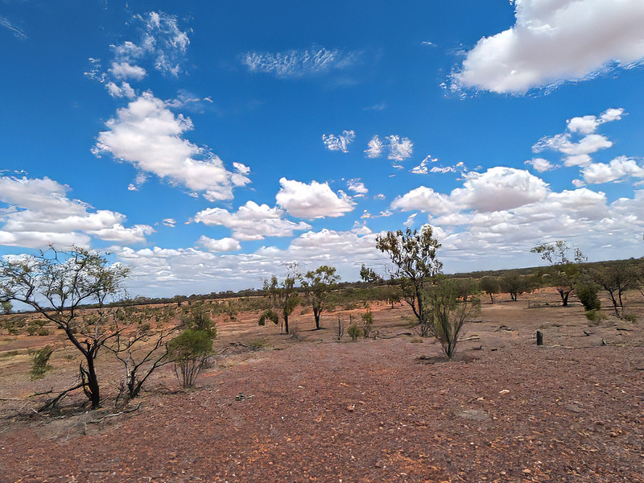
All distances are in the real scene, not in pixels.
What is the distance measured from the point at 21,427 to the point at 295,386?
740cm

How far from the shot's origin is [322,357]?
1767 cm

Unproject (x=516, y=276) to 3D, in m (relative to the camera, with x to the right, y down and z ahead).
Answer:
(29.87, 5.49, 52.88)

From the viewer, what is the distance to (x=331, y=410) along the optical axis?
950 cm

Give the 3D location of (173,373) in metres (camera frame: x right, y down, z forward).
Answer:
(-6.79, 6.13, 17.13)

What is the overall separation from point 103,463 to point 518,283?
54.0m

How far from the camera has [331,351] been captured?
1928 cm

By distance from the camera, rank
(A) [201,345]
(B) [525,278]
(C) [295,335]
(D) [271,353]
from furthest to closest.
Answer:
1. (B) [525,278]
2. (C) [295,335]
3. (D) [271,353]
4. (A) [201,345]

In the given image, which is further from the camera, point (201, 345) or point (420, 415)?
point (201, 345)

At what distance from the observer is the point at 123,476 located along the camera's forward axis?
6.67 m

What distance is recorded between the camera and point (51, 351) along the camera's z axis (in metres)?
12.0

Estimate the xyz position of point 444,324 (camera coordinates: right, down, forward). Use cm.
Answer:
(522, 352, 1479)

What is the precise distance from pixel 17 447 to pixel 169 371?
9.00m

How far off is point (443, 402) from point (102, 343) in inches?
365

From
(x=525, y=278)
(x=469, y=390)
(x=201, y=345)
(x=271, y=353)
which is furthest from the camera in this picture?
(x=525, y=278)

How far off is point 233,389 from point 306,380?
2.51 meters

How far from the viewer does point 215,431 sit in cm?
877

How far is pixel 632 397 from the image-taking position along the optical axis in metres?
7.94

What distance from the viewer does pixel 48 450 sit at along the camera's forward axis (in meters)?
8.23

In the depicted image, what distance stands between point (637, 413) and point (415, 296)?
27916mm

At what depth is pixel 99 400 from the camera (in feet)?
37.6

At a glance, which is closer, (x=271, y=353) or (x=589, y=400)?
(x=589, y=400)

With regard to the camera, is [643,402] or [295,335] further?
[295,335]
